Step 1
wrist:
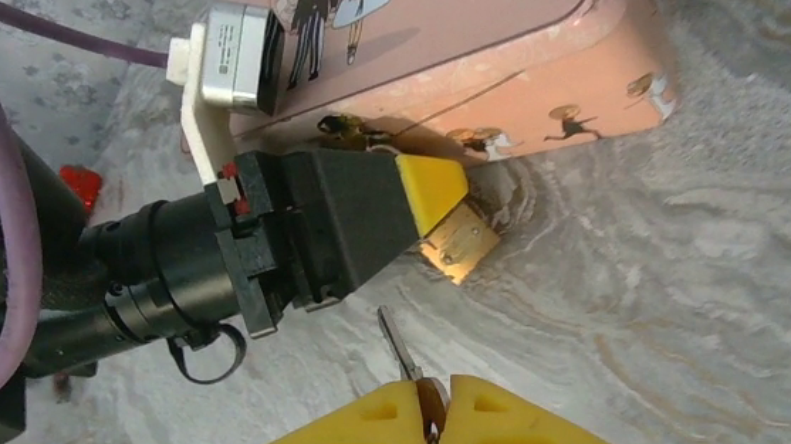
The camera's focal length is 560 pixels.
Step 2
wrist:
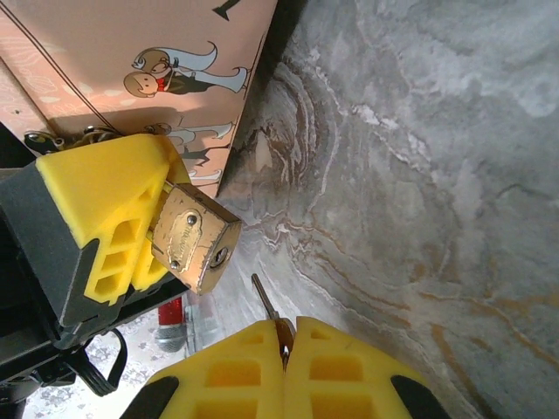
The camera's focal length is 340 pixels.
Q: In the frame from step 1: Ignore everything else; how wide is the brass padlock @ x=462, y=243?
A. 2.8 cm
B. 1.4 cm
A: A.
